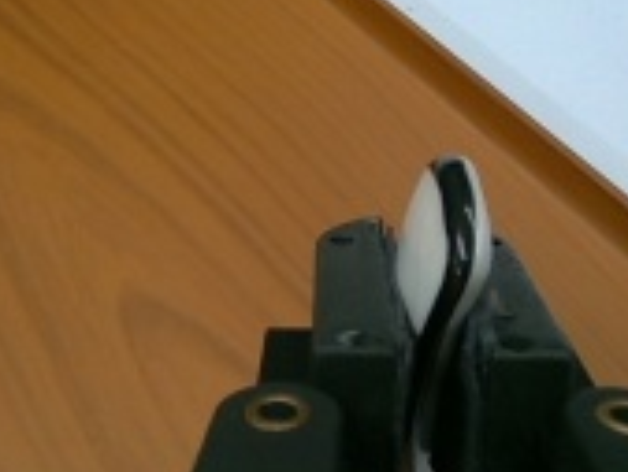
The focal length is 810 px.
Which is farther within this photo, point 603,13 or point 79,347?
point 603,13

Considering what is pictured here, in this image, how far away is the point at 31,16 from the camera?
11.09 inches

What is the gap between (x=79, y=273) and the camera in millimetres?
228

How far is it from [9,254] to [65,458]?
0.064 metres

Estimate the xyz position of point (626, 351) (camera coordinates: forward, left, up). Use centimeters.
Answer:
(19.9, -7.7, -2.9)

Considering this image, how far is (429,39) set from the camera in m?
0.245

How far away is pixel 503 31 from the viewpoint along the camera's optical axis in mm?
261

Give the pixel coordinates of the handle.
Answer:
(455, 239)

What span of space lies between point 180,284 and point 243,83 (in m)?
0.072

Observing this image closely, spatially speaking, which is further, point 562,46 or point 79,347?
point 562,46

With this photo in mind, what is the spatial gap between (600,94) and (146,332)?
0.497ft

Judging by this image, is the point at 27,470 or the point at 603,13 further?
the point at 603,13

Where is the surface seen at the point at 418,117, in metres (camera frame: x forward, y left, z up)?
(0.242, -0.031, 0.036)

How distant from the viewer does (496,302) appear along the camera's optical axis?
8.2cm

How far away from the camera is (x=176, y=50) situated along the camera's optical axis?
0.874 ft

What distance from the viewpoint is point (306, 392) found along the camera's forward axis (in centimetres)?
7.3

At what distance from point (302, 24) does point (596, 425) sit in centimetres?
21.8

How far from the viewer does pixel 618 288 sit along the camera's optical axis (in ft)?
0.681
